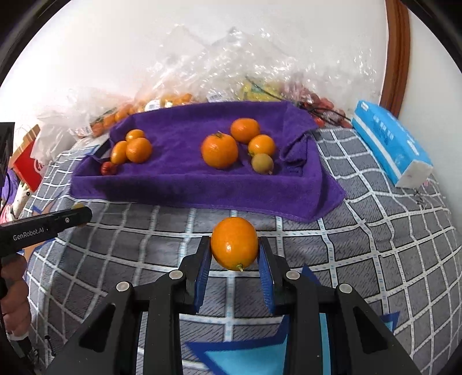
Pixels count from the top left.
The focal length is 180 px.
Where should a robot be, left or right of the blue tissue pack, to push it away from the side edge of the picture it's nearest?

Right

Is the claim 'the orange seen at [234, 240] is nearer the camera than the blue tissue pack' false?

No

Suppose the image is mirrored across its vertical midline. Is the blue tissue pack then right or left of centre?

Left

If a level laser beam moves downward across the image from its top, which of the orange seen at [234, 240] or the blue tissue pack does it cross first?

The blue tissue pack

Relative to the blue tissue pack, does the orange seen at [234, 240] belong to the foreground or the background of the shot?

The foreground

